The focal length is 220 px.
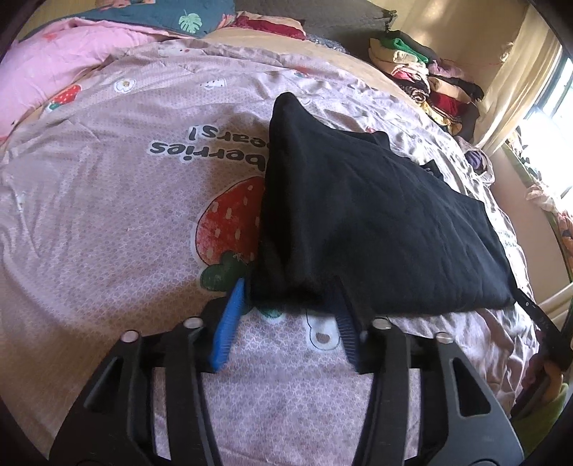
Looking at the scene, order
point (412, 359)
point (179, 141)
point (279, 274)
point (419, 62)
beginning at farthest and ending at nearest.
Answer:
point (419, 62) > point (179, 141) > point (279, 274) > point (412, 359)

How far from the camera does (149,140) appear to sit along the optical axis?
0.569 feet

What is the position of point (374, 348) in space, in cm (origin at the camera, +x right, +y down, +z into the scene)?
(3.2, 4.3, 6.6)

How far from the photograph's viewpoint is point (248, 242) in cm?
15.4

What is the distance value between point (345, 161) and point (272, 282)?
0.145 meters

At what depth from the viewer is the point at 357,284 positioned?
138 millimetres

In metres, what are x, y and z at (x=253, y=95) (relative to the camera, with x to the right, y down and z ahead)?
(-0.047, -0.194, 0.277)

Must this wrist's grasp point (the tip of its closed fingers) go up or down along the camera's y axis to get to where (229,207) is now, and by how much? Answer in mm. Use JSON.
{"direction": "up", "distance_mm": 51}

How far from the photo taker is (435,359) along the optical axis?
0.055 m

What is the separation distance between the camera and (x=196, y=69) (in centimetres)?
30.0

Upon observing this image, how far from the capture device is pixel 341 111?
342 mm

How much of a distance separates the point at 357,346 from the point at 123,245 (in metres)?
0.148

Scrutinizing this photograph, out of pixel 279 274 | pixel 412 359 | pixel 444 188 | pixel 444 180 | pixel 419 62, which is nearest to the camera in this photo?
pixel 412 359

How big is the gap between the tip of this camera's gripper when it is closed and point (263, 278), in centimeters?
2.0

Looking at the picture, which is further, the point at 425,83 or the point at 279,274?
the point at 425,83

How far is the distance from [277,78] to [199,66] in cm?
15.2

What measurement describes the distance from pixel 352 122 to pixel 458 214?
0.708 feet

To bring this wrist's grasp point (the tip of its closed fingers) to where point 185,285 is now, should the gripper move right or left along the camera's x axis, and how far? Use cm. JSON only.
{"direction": "left", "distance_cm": 6.0}

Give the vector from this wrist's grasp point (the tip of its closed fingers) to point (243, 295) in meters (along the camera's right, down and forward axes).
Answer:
(-0.021, -0.001, -0.022)

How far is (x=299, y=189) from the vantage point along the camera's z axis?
14.5cm

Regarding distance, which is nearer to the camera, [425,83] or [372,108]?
[372,108]

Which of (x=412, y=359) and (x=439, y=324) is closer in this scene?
(x=412, y=359)

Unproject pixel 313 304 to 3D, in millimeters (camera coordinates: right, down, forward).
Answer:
(16, 45, 125)

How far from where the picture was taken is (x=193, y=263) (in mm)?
131

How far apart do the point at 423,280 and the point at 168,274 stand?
189mm

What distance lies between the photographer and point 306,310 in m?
0.135

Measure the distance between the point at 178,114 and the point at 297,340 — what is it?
0.814 ft
